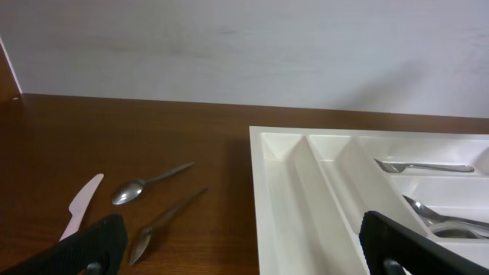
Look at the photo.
range to the tray at pixel (x=322, y=182) from gripper tips: 25 cm
range to the white plastic knife at pixel (x=79, y=205) from gripper tips: 31 cm
range to the metal spoon at pixel (x=130, y=190) from gripper tips: 28 cm
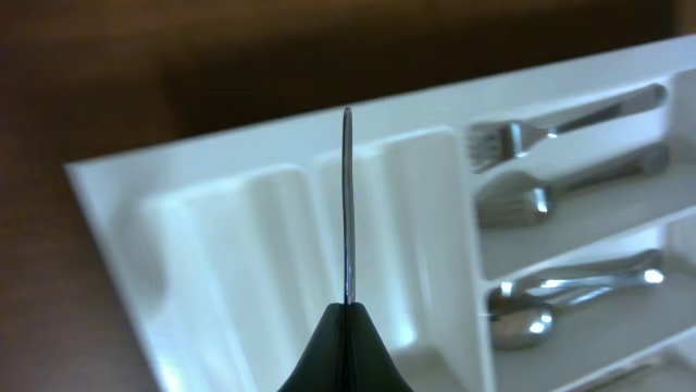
range to the fork at pixel (x=498, y=145) from gripper tips: 20 cm
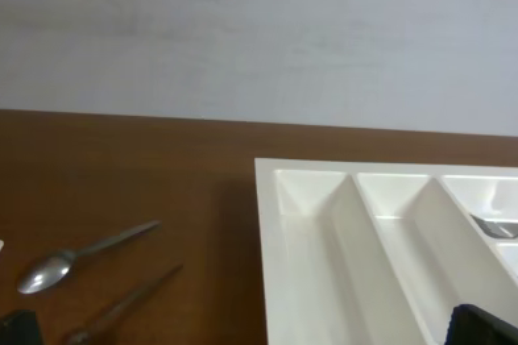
range to the tray at pixel (x=380, y=256) from gripper tips: 25 cm
